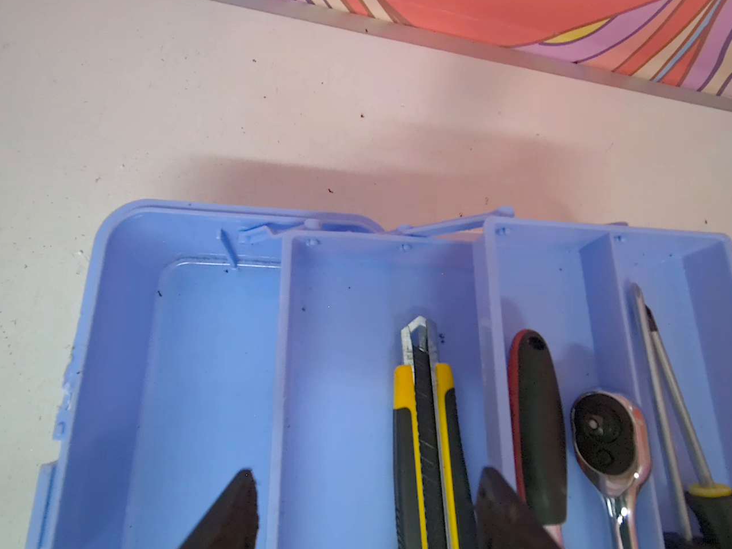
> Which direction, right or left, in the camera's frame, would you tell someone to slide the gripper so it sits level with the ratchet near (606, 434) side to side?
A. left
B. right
B.
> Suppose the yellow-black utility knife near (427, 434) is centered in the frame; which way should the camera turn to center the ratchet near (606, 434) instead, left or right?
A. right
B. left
A.
